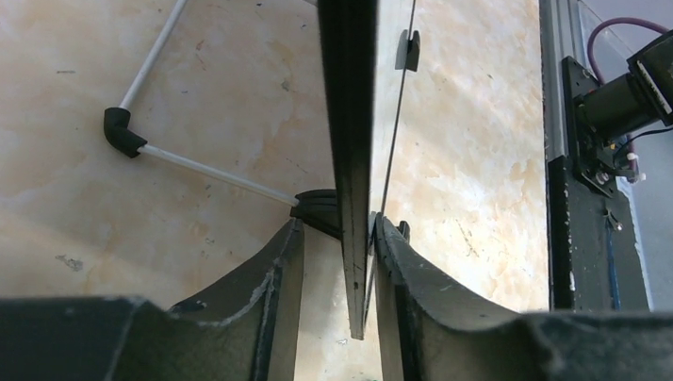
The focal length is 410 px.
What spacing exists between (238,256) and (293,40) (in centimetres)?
15.5

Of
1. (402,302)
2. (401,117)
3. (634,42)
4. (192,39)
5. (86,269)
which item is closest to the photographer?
(402,302)

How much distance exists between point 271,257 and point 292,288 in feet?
0.080

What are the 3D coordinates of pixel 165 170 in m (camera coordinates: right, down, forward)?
(-0.084, -0.010, 0.199)

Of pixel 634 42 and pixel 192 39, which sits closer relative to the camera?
pixel 192 39

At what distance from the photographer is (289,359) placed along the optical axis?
13.4cm

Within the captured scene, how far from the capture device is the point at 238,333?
2.53 inches

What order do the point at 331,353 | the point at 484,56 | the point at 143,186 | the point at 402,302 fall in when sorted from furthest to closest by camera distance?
the point at 484,56 > the point at 331,353 > the point at 143,186 > the point at 402,302

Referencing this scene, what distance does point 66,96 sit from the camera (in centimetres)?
18.6

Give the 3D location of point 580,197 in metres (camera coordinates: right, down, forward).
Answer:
(0.244, 0.007, 0.405)

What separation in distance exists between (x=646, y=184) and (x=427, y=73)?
14.78 inches

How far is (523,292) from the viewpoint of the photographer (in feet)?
1.027

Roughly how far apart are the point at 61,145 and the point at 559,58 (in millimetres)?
547

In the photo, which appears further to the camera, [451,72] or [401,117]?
[451,72]

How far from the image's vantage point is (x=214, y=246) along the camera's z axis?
19.9 centimetres

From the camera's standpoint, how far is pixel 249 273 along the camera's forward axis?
9.9 cm

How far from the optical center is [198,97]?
0.728 ft

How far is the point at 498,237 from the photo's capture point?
321 millimetres

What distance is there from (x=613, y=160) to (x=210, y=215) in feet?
1.497

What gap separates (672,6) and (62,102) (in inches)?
32.92

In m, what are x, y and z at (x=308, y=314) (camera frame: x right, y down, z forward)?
(-0.014, 0.064, 0.214)

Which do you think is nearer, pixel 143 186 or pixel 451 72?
pixel 143 186

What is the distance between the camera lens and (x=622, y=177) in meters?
0.480
